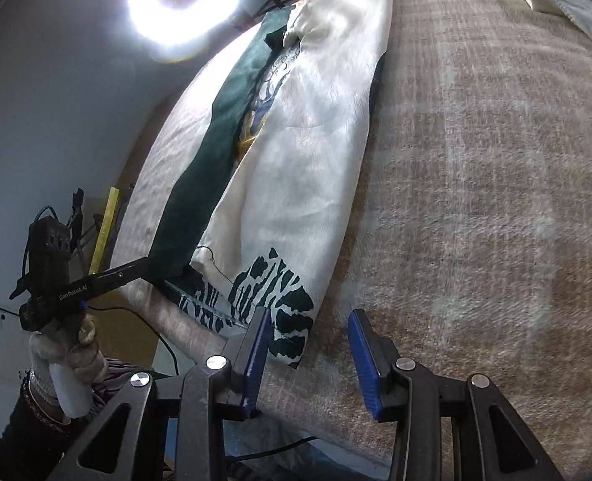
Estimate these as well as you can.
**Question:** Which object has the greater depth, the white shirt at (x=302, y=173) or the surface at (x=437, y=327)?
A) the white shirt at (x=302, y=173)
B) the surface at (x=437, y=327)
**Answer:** A

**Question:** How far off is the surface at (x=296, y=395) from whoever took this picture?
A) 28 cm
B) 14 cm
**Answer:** B

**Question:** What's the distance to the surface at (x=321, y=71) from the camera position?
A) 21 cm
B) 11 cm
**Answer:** A

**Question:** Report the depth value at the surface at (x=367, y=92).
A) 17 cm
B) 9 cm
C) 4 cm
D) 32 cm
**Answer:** A

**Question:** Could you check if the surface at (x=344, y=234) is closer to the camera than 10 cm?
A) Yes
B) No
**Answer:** B

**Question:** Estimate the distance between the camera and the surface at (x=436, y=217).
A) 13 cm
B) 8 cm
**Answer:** A

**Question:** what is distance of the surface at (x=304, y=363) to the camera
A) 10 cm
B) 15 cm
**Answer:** B

